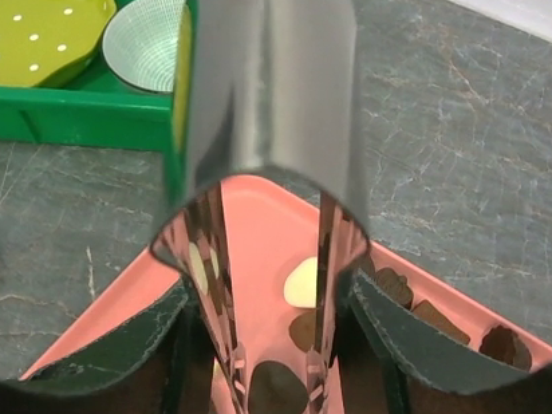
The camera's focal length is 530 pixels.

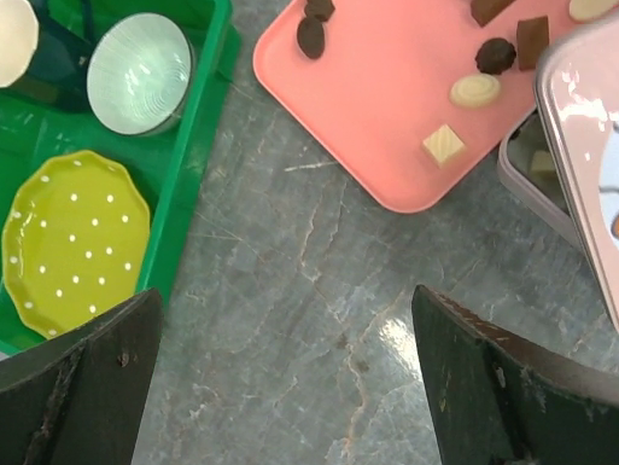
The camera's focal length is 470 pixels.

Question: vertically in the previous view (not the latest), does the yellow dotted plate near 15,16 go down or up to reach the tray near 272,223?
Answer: down

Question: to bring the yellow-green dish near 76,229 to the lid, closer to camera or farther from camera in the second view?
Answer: closer

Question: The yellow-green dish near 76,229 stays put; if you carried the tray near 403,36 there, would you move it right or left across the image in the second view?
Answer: left

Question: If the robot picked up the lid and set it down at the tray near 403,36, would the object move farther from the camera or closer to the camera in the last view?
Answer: farther

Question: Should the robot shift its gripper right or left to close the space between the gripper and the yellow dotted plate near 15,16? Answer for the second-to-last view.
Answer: left

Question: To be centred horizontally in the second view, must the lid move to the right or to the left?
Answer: left

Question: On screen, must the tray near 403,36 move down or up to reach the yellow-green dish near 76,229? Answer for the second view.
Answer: down

